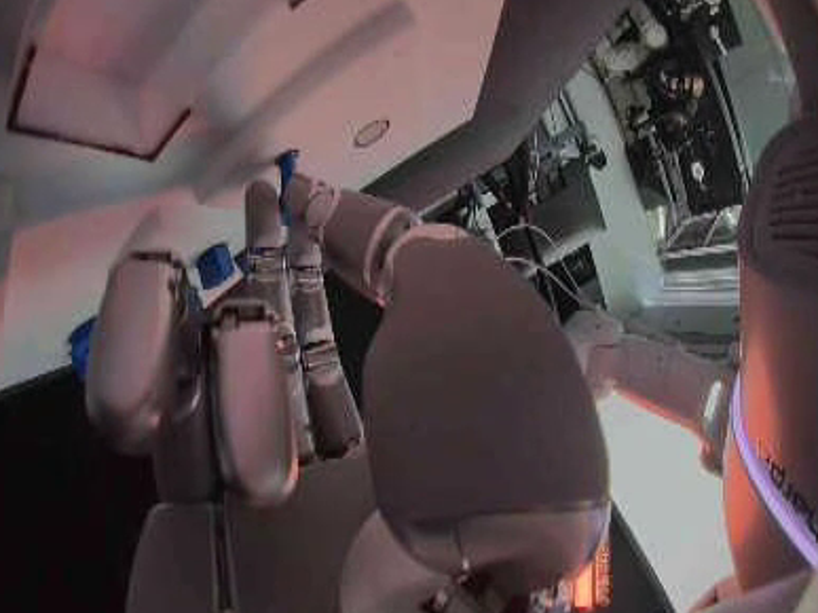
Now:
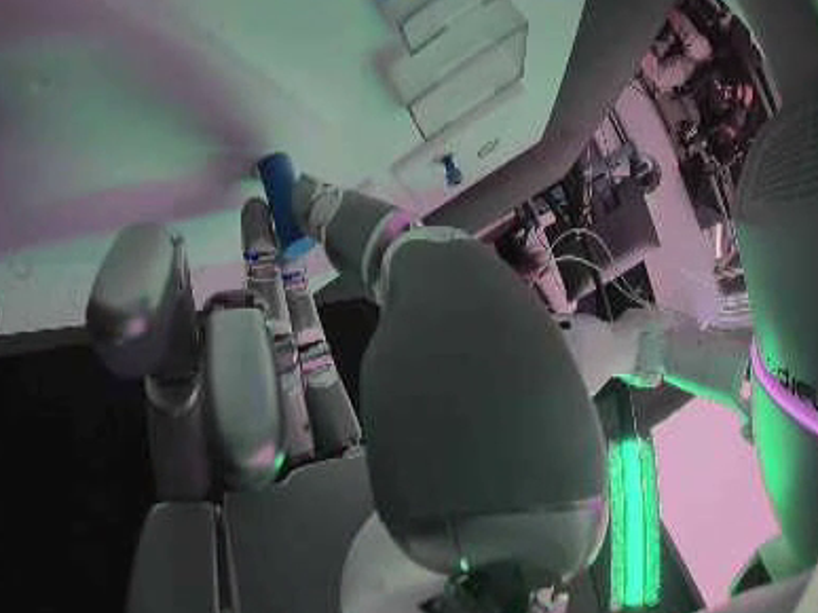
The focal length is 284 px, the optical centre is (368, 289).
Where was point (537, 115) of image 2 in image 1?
[464, 79]
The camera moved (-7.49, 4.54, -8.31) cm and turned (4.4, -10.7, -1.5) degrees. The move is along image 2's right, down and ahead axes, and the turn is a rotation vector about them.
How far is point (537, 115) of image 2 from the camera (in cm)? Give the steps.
Same point in image 1: (464, 79)
Lens distortion: too large to triangulate
Depth by eye ≈ 23.1 cm
